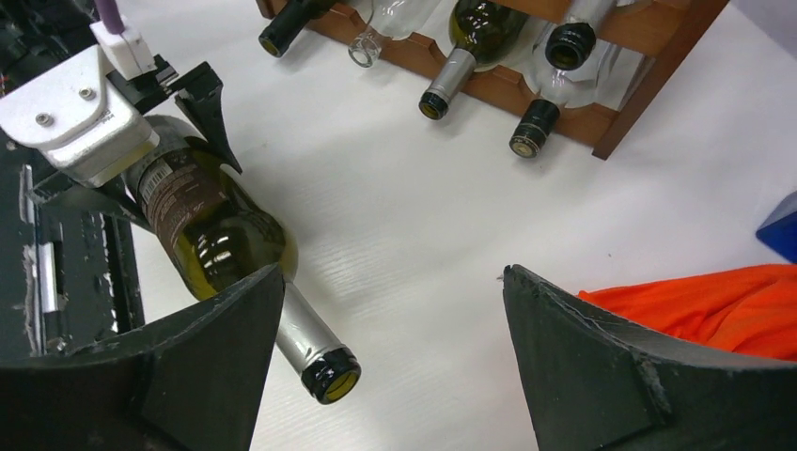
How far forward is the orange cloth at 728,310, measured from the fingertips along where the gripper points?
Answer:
0.06 m
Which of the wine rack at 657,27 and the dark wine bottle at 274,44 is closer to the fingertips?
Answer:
the wine rack
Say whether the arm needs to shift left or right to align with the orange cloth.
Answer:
right
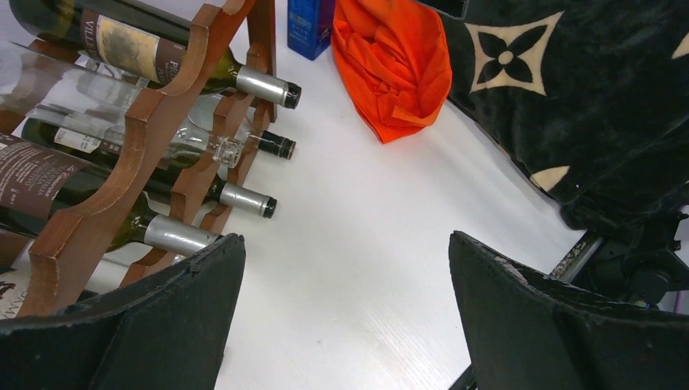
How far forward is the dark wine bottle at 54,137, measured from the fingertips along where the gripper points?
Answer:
0.21 m
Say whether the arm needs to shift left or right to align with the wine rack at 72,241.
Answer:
left
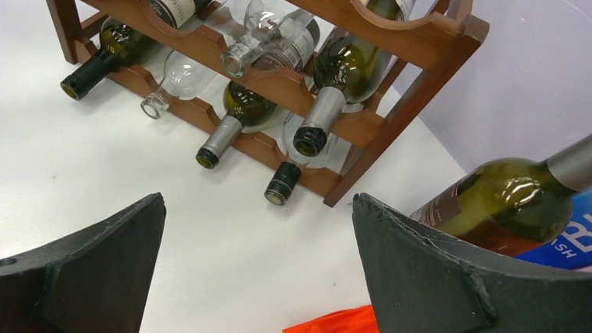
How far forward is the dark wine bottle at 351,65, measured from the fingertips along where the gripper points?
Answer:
0.21 m
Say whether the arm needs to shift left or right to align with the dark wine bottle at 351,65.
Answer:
right
